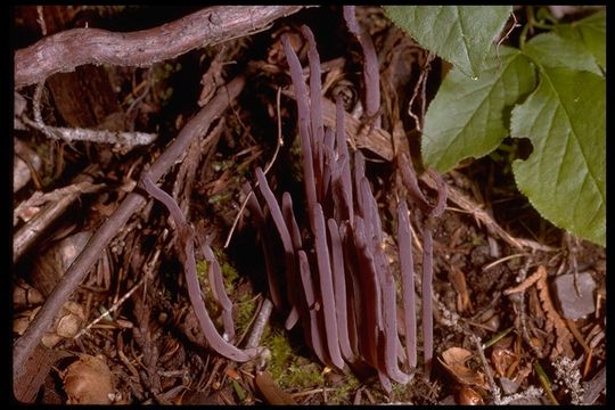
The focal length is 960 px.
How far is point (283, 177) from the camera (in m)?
0.32
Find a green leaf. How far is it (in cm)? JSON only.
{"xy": [566, 152], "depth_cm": 30.2}
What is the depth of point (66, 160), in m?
0.34
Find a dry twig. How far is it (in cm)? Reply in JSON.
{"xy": [142, 42], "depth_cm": 27.6}
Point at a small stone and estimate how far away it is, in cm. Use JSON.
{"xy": [572, 297], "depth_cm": 31.1}
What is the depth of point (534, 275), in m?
0.32
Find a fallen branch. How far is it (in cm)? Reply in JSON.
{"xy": [117, 222], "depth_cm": 28.4}
